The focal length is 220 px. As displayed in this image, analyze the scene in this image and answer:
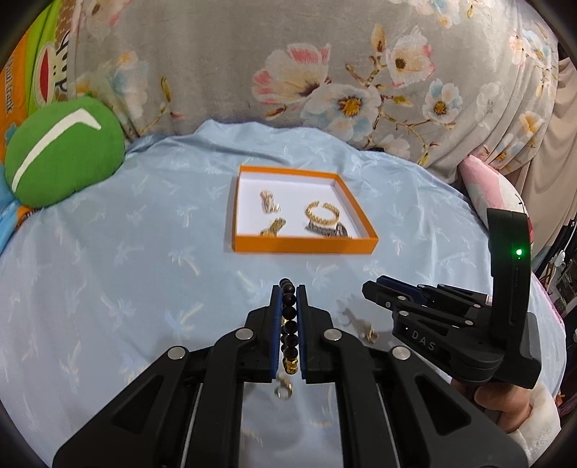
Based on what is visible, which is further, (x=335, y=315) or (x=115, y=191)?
(x=115, y=191)

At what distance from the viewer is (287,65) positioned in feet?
1.33

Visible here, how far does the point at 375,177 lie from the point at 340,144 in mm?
123

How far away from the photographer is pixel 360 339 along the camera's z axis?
0.699 feet

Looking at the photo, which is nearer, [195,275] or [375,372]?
[375,372]

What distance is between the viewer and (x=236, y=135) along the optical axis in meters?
0.49

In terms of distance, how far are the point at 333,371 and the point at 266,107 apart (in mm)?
570

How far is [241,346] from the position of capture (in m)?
0.07

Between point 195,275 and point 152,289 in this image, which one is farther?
point 195,275

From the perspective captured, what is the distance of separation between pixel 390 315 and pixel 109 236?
1.326 ft

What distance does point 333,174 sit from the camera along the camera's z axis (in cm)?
45.2

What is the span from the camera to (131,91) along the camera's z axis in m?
0.36

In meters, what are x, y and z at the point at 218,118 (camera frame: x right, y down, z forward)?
(-0.180, -0.297, 0.496)

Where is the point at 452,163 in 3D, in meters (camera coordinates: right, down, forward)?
(0.582, -0.250, 0.601)

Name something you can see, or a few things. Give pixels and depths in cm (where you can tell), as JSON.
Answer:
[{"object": "floral quilt", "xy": [324, 65], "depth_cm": 41.0}, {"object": "green LED", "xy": [518, 252]}]

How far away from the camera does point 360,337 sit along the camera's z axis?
215 mm

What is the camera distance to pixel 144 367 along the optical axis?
0.14m

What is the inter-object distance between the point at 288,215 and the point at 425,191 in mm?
463
